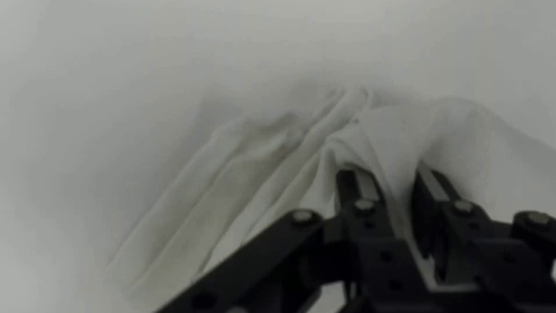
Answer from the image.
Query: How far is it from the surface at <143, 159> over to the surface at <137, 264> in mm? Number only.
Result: 52
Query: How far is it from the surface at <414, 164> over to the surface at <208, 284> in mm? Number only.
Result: 88
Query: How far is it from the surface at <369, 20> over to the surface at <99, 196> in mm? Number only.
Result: 154
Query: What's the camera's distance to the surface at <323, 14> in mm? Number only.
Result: 191
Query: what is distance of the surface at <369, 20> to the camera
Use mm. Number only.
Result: 190
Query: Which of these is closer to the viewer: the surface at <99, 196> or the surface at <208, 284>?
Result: surface at <208, 284>
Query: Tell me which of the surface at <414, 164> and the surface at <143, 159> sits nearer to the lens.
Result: surface at <414, 164>
